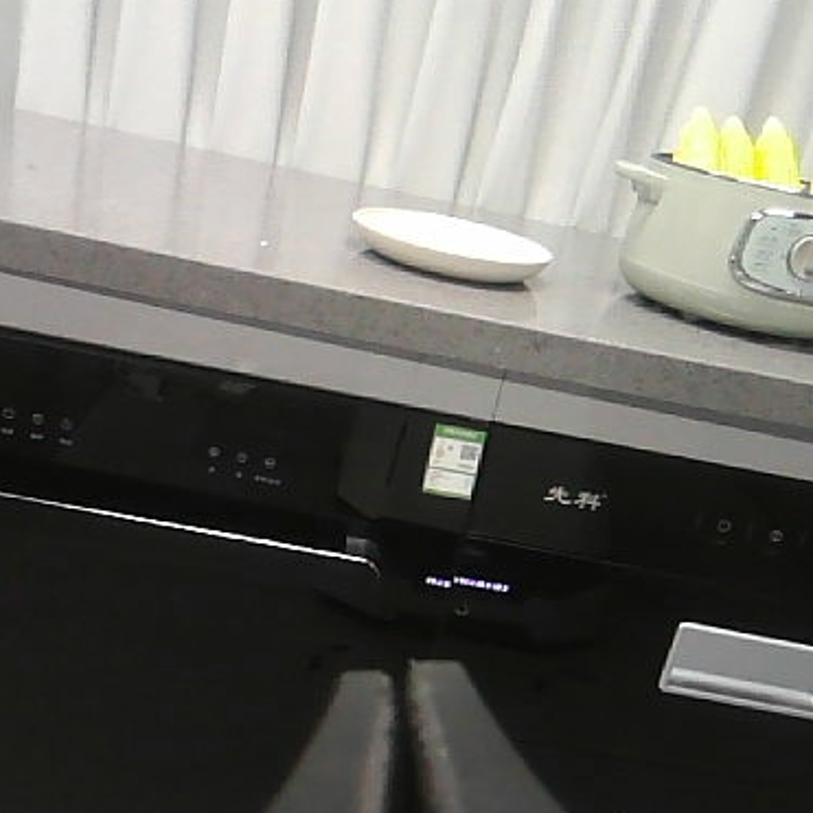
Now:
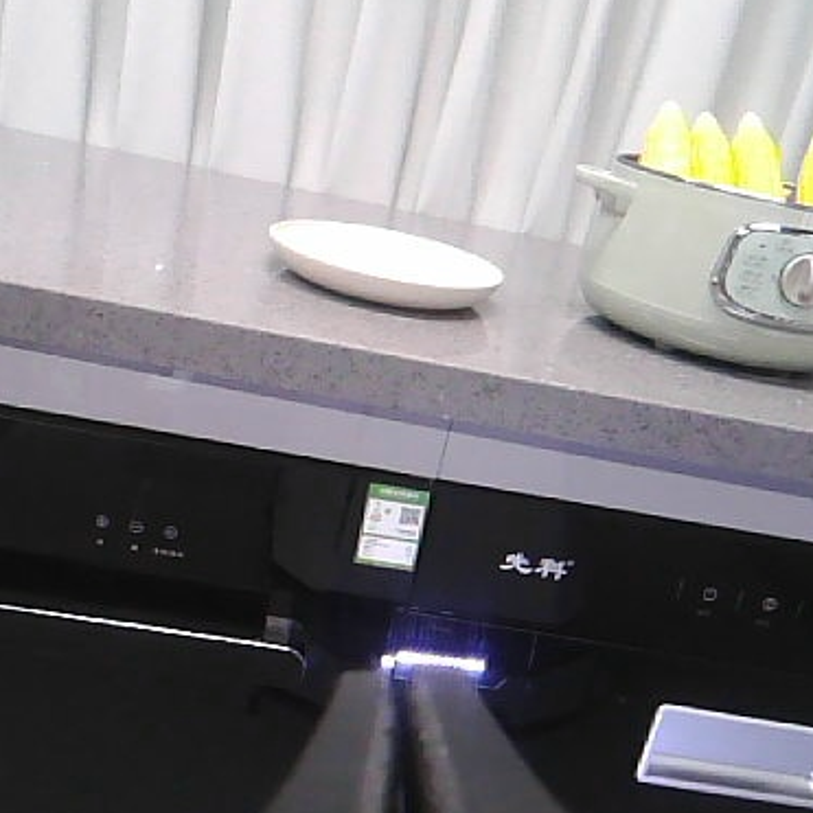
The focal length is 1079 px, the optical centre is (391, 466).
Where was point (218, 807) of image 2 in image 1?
[300, 702]
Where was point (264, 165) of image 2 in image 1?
[340, 166]
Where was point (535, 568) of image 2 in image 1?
[574, 500]
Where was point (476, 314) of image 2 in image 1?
[527, 287]
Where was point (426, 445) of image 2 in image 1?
[483, 392]
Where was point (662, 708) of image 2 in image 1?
[682, 627]
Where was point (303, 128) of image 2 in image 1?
[375, 133]
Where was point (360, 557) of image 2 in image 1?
[426, 487]
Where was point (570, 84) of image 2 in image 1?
[615, 94]
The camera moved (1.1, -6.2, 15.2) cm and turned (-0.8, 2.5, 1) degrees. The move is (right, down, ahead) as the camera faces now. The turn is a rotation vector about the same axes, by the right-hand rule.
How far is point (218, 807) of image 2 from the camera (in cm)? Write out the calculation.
In image 1: (300, 702)
Lens distortion: small
Corrected for the turn = (300, 702) rotated by (0.8, -2.5, -1) degrees = (257, 689)
Shift in y = 689 - 807 = -118 px
Pixels from centre = 689 - 466 = 223 px
Depth = (focal length × move down - pixels from centre × move ahead) / shift = (1079 × (-6.2) - 223 × 15.2) / (-118) = (-6689.8 - 3389.6) / (-118) = -10079.4 / (-118) = 85.4 cm
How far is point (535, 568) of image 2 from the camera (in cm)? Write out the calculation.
In image 1: (574, 500)
Lens distortion: small
Corrected for the turn = (574, 500) rotated by (0.8, -2.5, -1) degrees = (526, 482)
Shift in y = 482 - 568 = -86 px
Pixels from centre = 482 - 466 = 16 px
Depth = (focal length × move down - pixels from centre × move ahead) / shift = (1079 × (-6.2) - 16 × 15.2) / (-86) = (-6689.8 - 243.2) / (-86) = -6933 / (-86) = 80.6 cm
